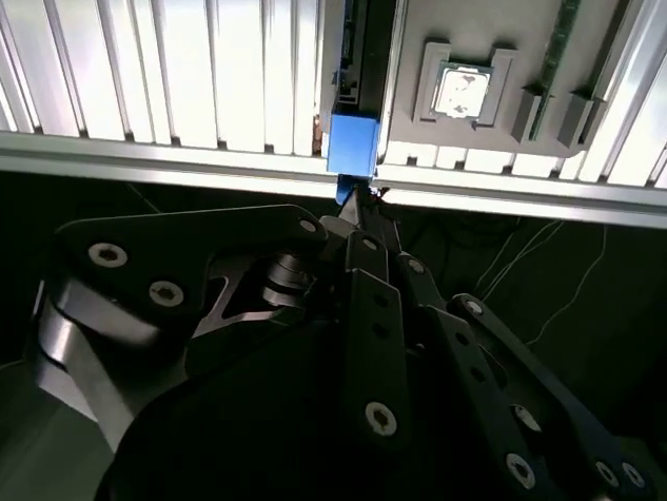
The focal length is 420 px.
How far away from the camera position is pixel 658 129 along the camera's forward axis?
12.42 inches

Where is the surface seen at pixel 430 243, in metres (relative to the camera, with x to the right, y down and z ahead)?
(0.308, -0.023, 1.328)

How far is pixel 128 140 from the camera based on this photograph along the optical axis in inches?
13.60

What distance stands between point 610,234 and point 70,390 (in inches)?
60.62

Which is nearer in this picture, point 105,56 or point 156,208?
point 105,56

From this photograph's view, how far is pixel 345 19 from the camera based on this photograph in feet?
0.520

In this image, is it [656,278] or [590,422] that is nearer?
[590,422]

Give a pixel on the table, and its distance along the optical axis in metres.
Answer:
(156, 83), 0.319 metres

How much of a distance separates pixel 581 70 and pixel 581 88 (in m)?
0.012

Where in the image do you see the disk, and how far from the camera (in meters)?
(350, 143), 0.177 meters

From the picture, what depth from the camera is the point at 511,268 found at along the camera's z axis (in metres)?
1.378

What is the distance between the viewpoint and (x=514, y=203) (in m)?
0.356

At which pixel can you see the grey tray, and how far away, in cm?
(471, 136), 31.8 cm

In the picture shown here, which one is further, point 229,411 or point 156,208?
point 156,208

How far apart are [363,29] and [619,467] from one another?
0.507ft

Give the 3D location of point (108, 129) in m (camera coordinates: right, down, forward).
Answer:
(-0.186, -0.100, 0.341)

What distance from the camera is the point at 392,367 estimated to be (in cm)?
7.7

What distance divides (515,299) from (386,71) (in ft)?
4.722

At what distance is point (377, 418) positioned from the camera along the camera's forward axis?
0.217ft

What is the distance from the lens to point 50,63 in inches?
12.39
